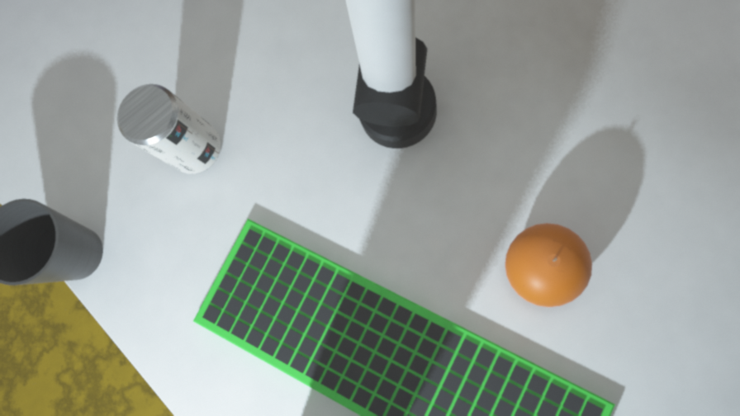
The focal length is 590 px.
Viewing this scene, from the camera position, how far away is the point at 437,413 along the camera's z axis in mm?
605

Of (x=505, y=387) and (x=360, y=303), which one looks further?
(x=360, y=303)

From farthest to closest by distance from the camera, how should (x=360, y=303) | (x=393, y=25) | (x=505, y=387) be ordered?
(x=360, y=303) > (x=505, y=387) > (x=393, y=25)

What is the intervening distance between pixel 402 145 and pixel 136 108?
0.284 m

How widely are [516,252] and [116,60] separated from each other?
1.816 ft

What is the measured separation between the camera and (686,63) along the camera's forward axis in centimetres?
65.8

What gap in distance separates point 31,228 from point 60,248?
3.49 inches

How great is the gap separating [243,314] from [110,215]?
0.215m

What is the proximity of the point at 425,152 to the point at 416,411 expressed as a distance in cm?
28.2

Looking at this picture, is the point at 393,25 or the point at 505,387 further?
the point at 505,387

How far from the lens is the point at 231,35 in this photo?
74.6 centimetres

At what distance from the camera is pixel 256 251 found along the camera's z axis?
0.667 m

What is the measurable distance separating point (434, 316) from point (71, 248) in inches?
15.55

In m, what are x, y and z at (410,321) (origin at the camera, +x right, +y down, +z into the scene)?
(0.043, 0.120, 0.631)

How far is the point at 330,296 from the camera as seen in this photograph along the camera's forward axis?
0.645 metres

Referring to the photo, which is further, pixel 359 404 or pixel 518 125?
pixel 518 125

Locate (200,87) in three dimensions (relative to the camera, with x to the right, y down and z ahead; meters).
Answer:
(-0.210, -0.150, 0.737)

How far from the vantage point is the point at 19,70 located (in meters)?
0.780

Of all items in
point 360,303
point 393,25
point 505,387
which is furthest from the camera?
point 360,303

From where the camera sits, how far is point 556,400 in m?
0.592

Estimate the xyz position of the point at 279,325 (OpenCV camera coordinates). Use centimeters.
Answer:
(-9.8, 12.8, 64.6)

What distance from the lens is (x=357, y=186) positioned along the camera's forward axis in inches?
26.90

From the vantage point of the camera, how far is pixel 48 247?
0.706 m
